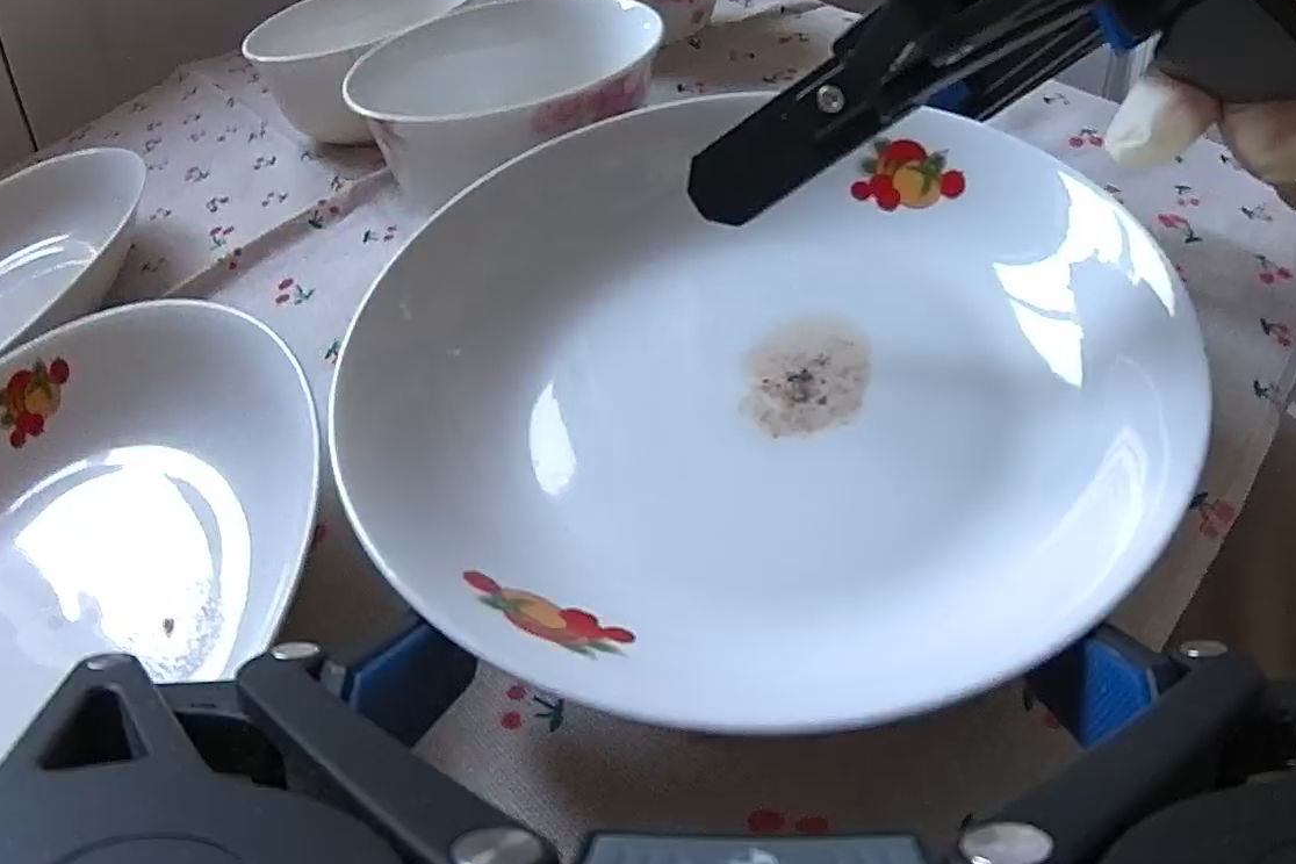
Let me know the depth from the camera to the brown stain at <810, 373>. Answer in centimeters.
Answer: approx. 19.5 centimeters
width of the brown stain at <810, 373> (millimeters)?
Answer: approx. 28 millimeters
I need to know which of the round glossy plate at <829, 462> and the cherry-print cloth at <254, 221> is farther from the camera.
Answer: the cherry-print cloth
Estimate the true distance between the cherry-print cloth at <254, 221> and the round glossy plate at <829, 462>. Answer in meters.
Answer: approx. 0.263 meters
